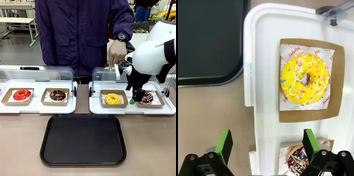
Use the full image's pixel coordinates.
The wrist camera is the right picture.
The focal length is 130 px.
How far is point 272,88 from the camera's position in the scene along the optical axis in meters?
0.246

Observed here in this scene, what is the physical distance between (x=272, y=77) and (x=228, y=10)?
154 millimetres

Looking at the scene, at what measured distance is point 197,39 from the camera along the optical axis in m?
0.218

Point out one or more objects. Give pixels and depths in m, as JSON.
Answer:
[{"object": "black tray", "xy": [198, 40], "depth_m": 0.219}, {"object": "shallow brown box", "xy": [338, 75], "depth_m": 0.240}, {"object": "yellow-iced sprinkled donut", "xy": [306, 78], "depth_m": 0.226}, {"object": "dark sprinkled donut", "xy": [297, 161], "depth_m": 0.243}]

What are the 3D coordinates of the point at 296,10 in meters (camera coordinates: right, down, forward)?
(0.053, -0.140, 0.205)

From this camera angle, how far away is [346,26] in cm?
23.3

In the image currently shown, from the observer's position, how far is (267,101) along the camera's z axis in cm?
24.9

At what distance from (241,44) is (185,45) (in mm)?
114

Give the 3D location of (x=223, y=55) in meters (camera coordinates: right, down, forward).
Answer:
(-0.079, -0.058, 0.230)

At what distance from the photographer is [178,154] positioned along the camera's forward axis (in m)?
0.252

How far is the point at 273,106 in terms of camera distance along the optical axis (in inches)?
9.96

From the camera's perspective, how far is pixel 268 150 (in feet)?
0.886

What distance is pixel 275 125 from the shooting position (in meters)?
0.261

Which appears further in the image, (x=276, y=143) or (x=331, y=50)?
(x=276, y=143)

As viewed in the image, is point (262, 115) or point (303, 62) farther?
point (262, 115)

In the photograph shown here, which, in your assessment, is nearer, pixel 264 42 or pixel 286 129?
pixel 264 42

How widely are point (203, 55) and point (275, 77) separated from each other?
14.1cm

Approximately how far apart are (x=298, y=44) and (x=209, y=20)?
175mm
